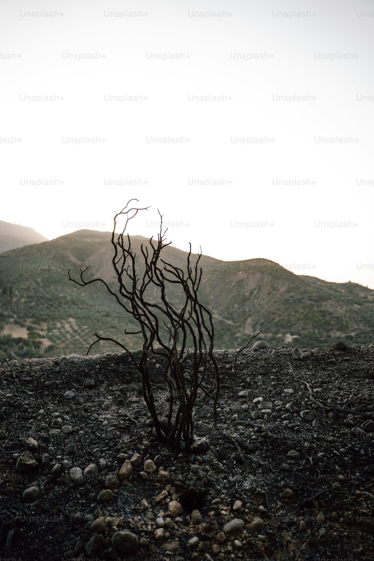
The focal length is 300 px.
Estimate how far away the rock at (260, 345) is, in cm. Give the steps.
Edge pixels: (252, 347), (268, 347)
Real size ≈ 30.5 cm
Apparent size = 268 − 252 = 16 px
Depth = focal length × real size / apparent size = 300 × 30.5 / 16 = 571.9 cm
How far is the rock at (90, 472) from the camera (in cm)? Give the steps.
Edge pixels: (90, 463), (90, 479)
Real size ≈ 12.4 cm
Apparent size = 479 − 463 = 16 px
Depth = focal length × real size / apparent size = 300 × 12.4 / 16 = 232.5 cm
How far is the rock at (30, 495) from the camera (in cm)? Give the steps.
Edge pixels: (22, 494), (39, 494)
Real size ≈ 12.4 cm
Apparent size = 39 − 22 = 17 px
Depth = focal length × real size / apparent size = 300 × 12.4 / 17 = 218.8 cm
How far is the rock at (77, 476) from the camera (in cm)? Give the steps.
Edge pixels: (77, 467), (77, 484)
Real size ≈ 13.3 cm
Apparent size = 484 − 467 = 17 px
Depth = focal length × real size / apparent size = 300 × 13.3 / 17 = 234.7 cm
